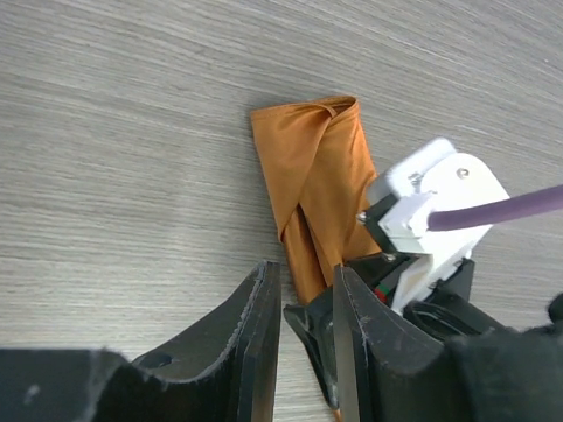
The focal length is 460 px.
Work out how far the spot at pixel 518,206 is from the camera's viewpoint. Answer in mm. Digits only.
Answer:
156
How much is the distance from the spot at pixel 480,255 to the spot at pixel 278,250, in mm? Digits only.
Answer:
212
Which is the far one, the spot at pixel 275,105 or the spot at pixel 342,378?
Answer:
spot at pixel 275,105
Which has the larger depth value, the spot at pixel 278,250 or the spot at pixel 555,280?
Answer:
spot at pixel 555,280
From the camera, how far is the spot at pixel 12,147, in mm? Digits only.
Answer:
262
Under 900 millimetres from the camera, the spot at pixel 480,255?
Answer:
yes
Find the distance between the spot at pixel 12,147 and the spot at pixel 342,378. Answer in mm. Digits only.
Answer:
237
